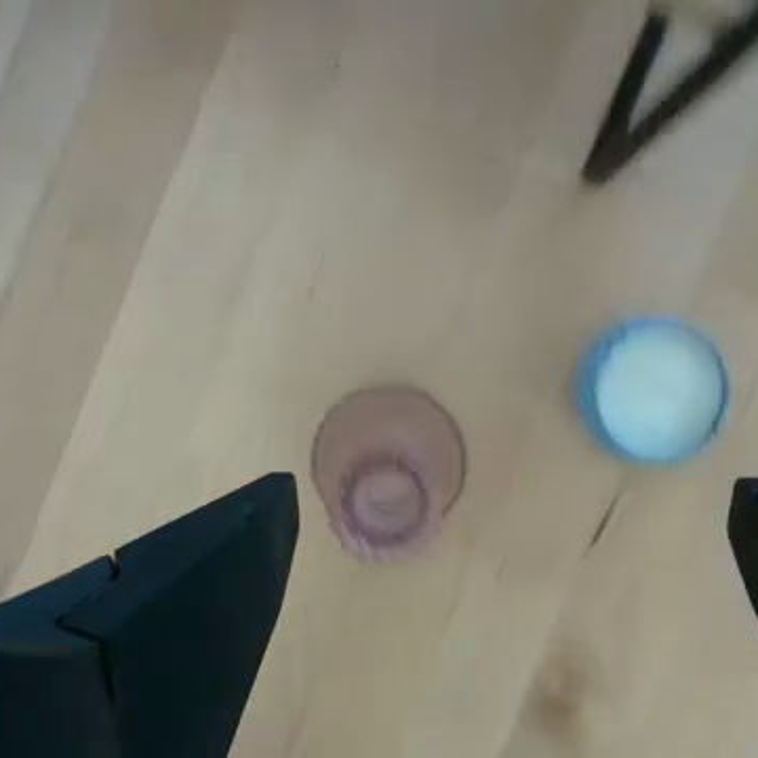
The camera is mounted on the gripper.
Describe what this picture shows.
A gripper's dark fingers reach over a light wooden surface holding a see-through pinkish cup and a round blue-rimmed object with a white center, with a black V-shaped item at the top right.

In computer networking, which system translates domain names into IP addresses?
DNS (Domain Name System)

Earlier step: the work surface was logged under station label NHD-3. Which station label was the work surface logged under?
The work surface was logged under station label NHD-3.

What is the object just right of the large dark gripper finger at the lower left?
A translucent pinkish cup

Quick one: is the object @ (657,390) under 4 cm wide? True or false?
false

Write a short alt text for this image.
A gripper's view of a pinkish cup and a blue-rimmed round object on a pale wooden surface.

